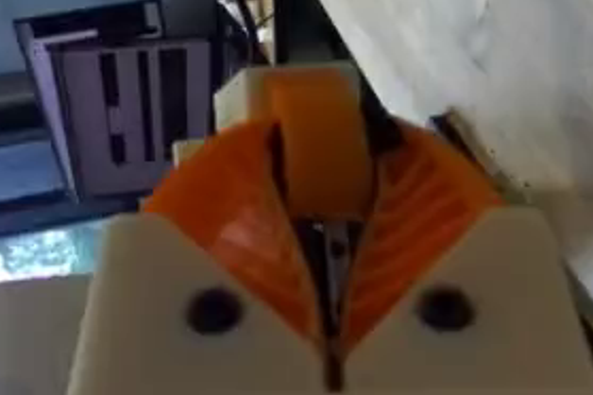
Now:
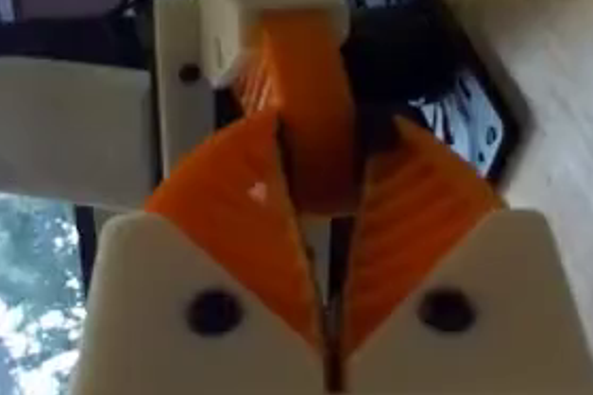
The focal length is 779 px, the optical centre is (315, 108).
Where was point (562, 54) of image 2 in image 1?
out of view
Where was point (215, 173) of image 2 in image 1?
on the gripper
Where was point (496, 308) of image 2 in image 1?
on the gripper
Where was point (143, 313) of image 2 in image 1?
on the gripper
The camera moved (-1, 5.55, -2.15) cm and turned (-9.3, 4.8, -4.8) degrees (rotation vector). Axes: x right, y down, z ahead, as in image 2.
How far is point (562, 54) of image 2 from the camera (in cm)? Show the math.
In image 1: out of view, so can't triangulate
Depth ~ 37.6 cm
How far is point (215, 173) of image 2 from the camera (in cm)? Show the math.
In image 1: it moves with the camera, so can't triangulate
Depth ~ 17.7 cm
